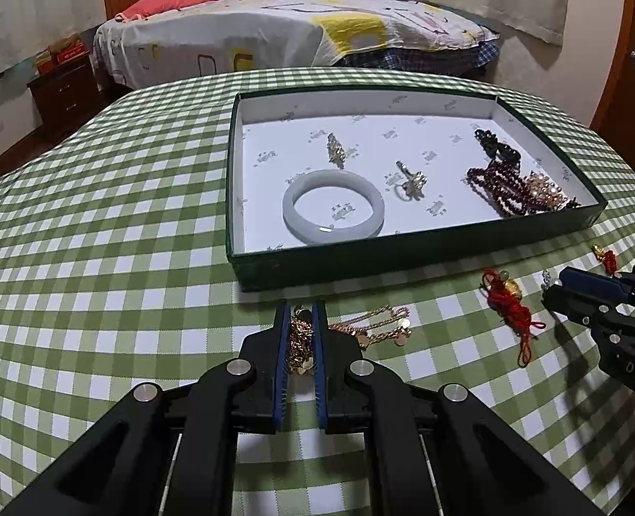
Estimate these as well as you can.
Q1. The spot at pixel 440,3 or the spot at pixel 462,165, which one's closer?
A1. The spot at pixel 462,165 is closer.

Q2. What distance is there between the spot at pixel 462,165 and the spot at pixel 102,282?
A2. Straight line: 311 millimeters.

Q3. Of the spot at pixel 102,211 and the spot at pixel 518,38, is the latter farther from the camera? Return a boolean.
A3. true

Q4. Let me check the distance from the spot at pixel 545,334 to the spot at pixel 162,412.
A4. Straight line: 205 millimeters.

Q5. Kindly provide the distance between the spot at pixel 518,38 and the spot at pixel 440,3.
A5. Around 494 millimeters.

Q6. Is it the spot at pixel 102,282 or the spot at pixel 162,412 that's closer to the camera?
A6. That would be the spot at pixel 162,412.

